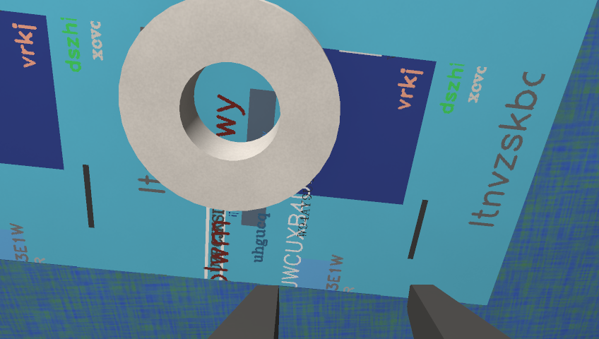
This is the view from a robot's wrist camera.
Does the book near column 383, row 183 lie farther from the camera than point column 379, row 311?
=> No.
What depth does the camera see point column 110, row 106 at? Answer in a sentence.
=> The z-distance from the camera to point column 110, row 106 is 148 millimetres.
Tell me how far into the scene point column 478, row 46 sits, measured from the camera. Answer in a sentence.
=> In camera coordinates, point column 478, row 46 has a depth of 139 millimetres.
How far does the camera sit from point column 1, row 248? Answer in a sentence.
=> The distance between the lens and point column 1, row 248 is 171 millimetres.
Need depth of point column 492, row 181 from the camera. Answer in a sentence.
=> From the viewpoint of this photo, point column 492, row 181 is 159 millimetres away.
